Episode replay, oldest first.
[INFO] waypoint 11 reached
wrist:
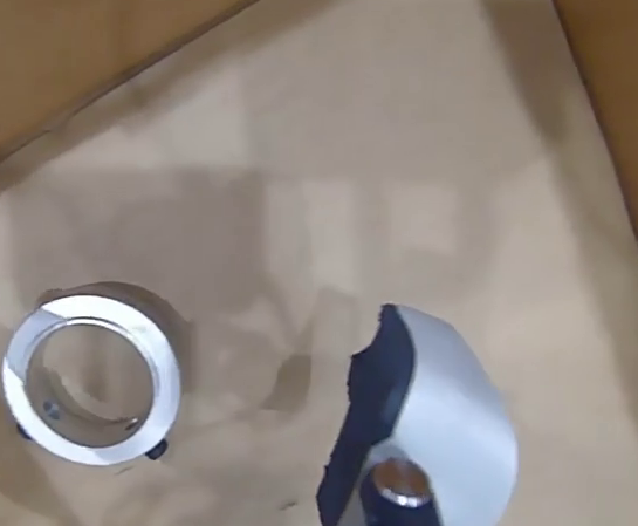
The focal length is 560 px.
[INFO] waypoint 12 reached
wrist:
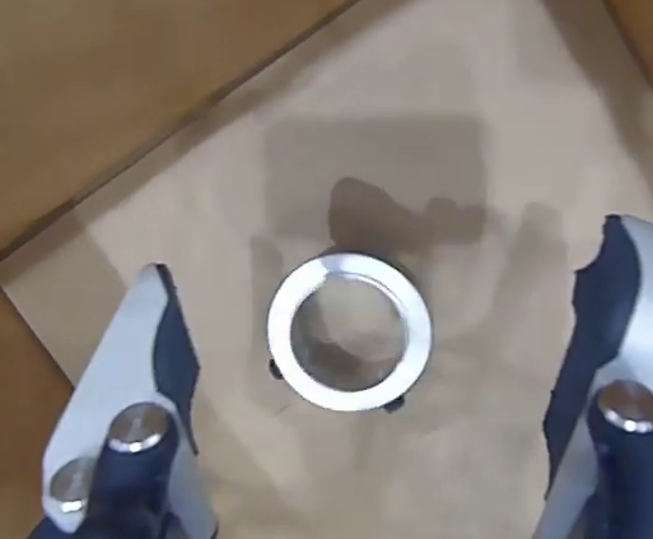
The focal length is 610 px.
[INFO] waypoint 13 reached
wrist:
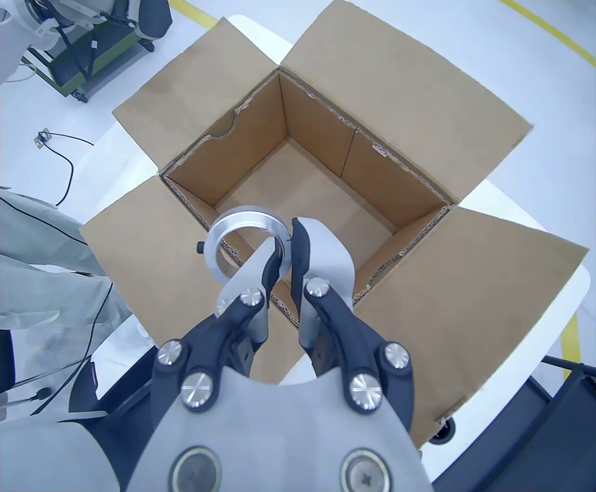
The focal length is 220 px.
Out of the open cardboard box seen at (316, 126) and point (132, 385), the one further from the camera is point (132, 385).
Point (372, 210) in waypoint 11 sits 15.3 cm from the camera.
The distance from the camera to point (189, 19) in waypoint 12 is 11.8 cm.
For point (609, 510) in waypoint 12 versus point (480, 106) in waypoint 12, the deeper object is point (480, 106) in waypoint 12.
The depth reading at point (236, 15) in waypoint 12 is 12.9 cm.
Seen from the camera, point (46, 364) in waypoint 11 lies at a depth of 14.5 cm.
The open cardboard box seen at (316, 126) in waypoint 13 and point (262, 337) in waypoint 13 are 34.3 cm apart.
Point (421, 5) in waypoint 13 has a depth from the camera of 126.4 cm.
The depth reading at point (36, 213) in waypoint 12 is 19.2 cm.
